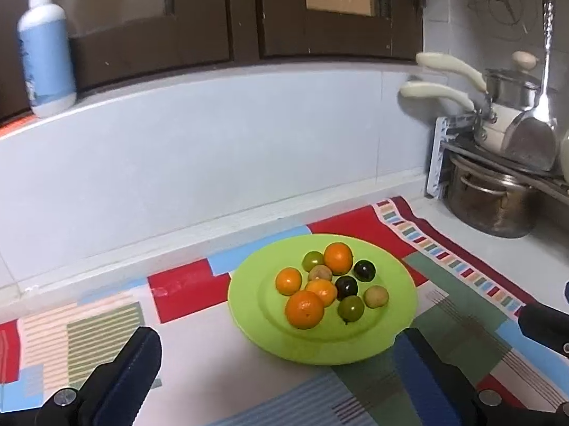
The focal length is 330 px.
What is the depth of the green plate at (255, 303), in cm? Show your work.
Actual size ≈ 21.4 cm
Opposite edges: (228, 299), (416, 299)
Apparent size = 416 - 228 = 188 px
Distance = focal length * actual size / apparent size = 330 * 21.4 / 188 = 37.6 cm
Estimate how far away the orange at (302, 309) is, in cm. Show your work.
Actual size ≈ 3.9 cm
Opposite edges: (288, 320), (319, 299)
Apparent size = sqrt((319 - 288)^2 + (320 - 299)^2) = 37 px
Distance = focal length * actual size / apparent size = 330 * 3.9 / 37 = 34.8 cm
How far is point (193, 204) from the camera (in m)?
0.409
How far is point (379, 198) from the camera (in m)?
0.535
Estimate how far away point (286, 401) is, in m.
0.269
